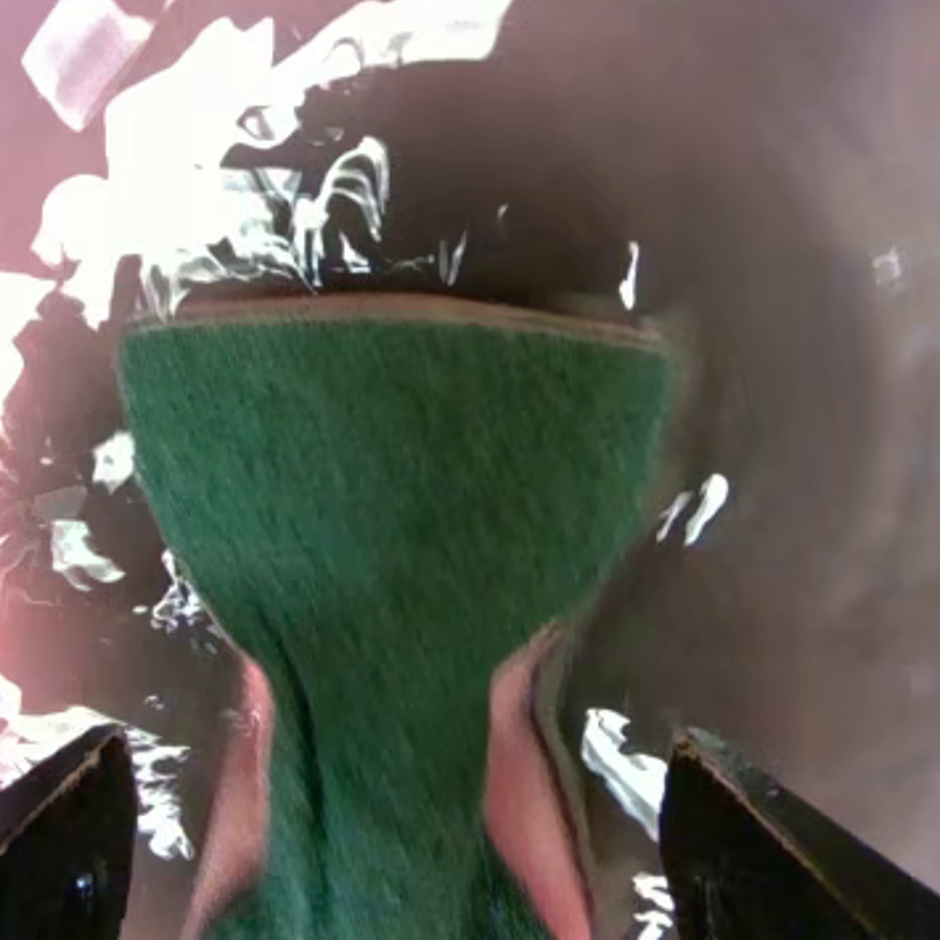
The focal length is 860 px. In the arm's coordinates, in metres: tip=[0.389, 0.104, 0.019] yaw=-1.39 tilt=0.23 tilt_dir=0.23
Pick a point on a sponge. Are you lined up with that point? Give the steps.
Sponge: pixel (390, 517)
Where the gripper would land: (392, 775)
Gap right in the picture ≈ 0.000 m
Gap up in the picture ≈ 0.030 m
Picture right, in the arm's axes = (cos(yaw), sin(yaw)) = (cos(-1.39), sin(-1.39)) = (0.180, -0.984)
Picture up, in the arm's axes = (-sin(yaw), cos(yaw)) = (0.984, 0.180)
Move = gap right × picture right + gap up × picture up = 0.000 × (0.180, -0.984) + 0.030 × (0.984, 0.180) = (0.030, 0.005) m
Goal = tip + move = (0.389, 0.104) + (0.030, 0.005) = (0.419, 0.109) m
Distance to move = √(0.030² + 0.005²) = 0.030 m
Lined up (within 0.02 m)? 0.030 ≥ 0.02, so no
